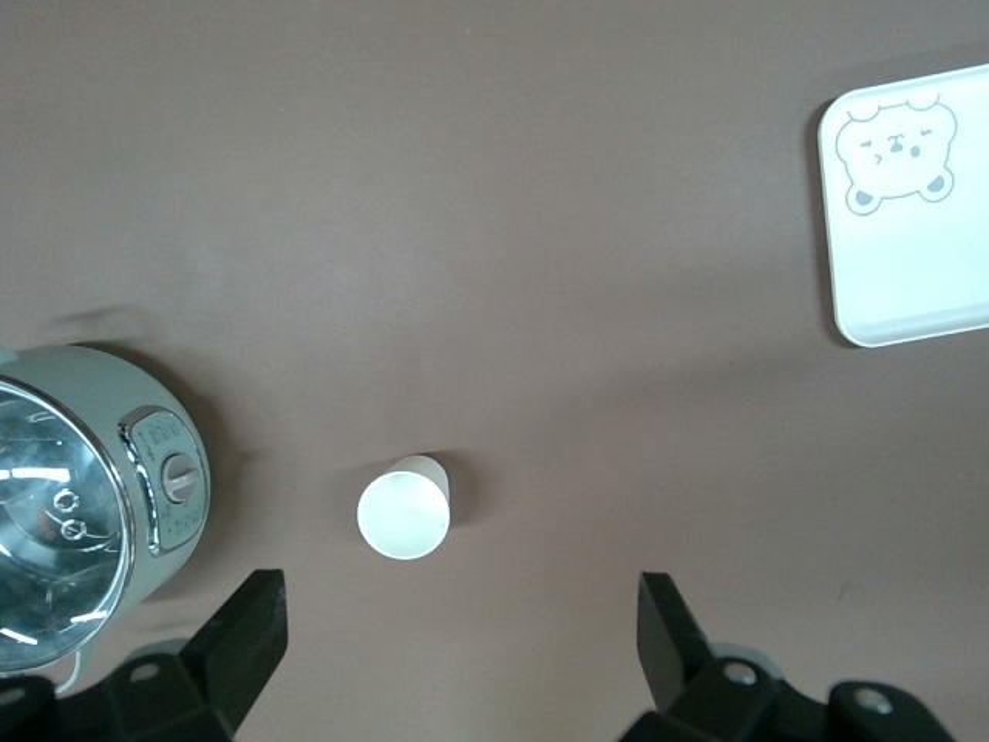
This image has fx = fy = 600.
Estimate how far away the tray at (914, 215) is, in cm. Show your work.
True size ~ 22.4 cm
Edges: (903, 81), (903, 342)
Apparent size = 342 - 81 = 261 px
Distance = focal length * true size / apparent size = 600 * 22.4 / 261 = 51.5 cm
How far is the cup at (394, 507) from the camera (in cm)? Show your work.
True size ~ 7.2 cm
Edges: (357, 507), (450, 507)
Apparent size = 450 - 357 = 93 px
Distance = focal length * true size / apparent size = 600 * 7.2 / 93 = 46.5 cm
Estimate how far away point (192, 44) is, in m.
0.517
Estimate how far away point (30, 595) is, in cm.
51.7
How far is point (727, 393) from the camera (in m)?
0.556
